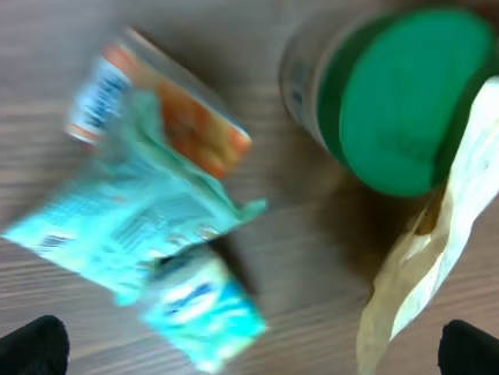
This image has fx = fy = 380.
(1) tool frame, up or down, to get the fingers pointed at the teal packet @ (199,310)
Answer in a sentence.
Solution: You'd move down.
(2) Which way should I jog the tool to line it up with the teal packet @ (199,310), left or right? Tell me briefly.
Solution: The teal packet @ (199,310)? left.
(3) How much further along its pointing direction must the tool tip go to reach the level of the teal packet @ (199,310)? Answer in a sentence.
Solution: I'd say 103 mm.
